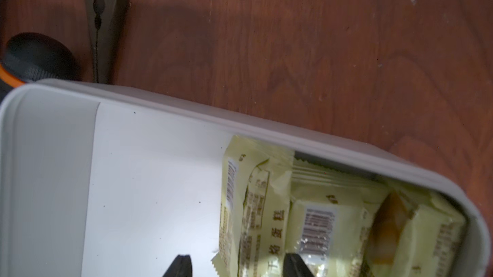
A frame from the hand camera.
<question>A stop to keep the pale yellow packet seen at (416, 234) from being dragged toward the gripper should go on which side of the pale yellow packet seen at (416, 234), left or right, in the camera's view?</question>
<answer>left</answer>
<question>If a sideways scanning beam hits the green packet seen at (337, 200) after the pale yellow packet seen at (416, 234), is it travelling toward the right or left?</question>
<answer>left</answer>
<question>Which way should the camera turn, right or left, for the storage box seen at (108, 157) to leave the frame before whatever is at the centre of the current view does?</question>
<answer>right</answer>
